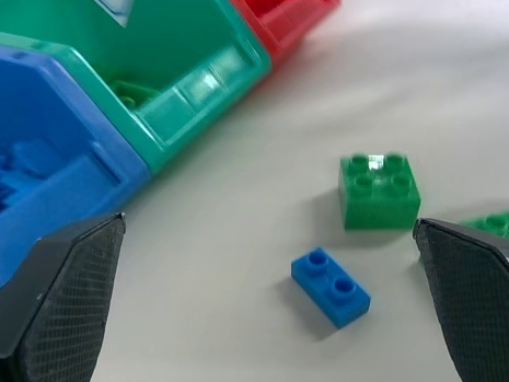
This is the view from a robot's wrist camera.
Estimate how far from the lens the blue block near (334, 290) is. Tell me briefly.

Roughly 16.2 centimetres.

length the blue block near (334, 290) please
Tell me briefly.

About 3.1 centimetres.

How broad is the blue block near (334, 290)? Tell me briefly.

1.6 centimetres

